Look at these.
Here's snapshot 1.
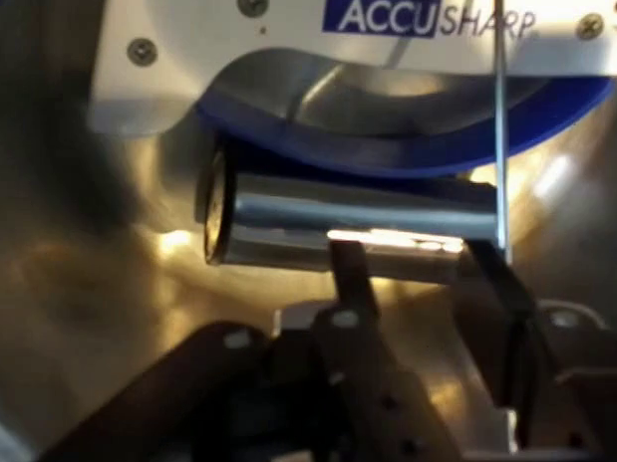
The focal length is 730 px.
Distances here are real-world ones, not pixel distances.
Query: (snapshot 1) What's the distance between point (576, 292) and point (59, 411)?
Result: Straight line: 141 millimeters.
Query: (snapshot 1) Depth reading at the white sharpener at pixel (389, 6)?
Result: That's 174 millimeters.
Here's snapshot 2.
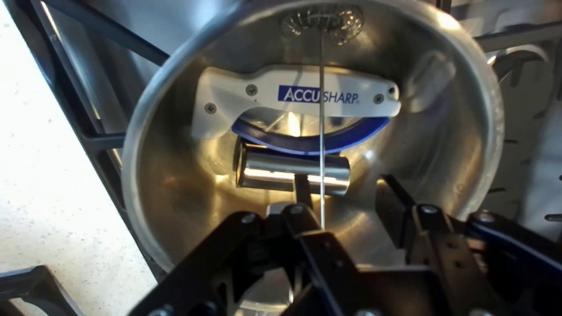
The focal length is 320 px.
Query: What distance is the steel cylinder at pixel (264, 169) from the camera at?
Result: 222 millimeters, roughly.
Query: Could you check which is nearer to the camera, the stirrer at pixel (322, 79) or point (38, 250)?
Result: The stirrer at pixel (322, 79).
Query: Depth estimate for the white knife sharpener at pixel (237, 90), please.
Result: Somewhere near 203 millimeters.
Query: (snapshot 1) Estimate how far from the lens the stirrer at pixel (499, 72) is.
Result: The depth is 186 millimeters.
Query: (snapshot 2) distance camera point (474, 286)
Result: The depth is 78 millimeters.
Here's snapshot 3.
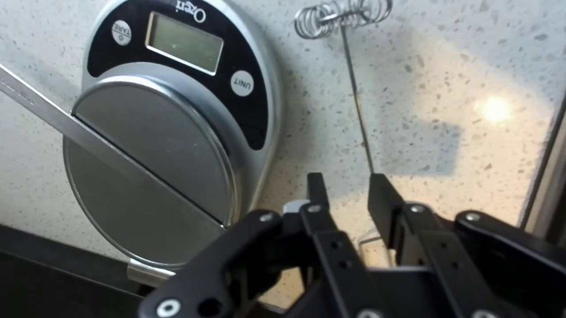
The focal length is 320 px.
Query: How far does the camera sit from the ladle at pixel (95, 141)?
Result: Close to 224 millimeters.
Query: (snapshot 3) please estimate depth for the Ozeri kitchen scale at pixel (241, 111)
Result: 203 millimeters.
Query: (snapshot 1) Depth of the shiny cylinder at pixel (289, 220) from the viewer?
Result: Close to 190 millimeters.
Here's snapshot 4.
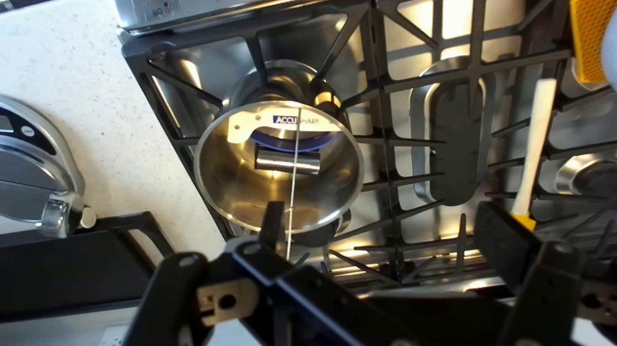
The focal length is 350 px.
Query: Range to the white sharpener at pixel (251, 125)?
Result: The camera is 418 millimeters from the white sharpener at pixel (251, 125).
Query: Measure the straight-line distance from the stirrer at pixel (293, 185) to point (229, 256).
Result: Straight line: 324 millimeters.
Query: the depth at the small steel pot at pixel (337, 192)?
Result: 418 millimeters.
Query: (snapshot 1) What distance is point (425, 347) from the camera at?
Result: It's roughly 225 millimeters from the lens.
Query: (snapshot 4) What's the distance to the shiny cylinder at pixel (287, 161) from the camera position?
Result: 436 millimeters from the camera.
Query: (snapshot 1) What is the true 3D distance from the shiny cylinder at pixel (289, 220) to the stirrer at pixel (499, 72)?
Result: My estimate is 65 millimeters.
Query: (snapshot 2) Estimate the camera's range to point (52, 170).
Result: That's 282 millimeters.
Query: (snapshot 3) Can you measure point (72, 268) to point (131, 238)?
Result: Roughly 121 millimeters.
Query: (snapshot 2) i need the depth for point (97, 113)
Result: I'd say 243 millimeters.
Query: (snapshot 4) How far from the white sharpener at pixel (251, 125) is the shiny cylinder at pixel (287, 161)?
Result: approx 62 millimeters
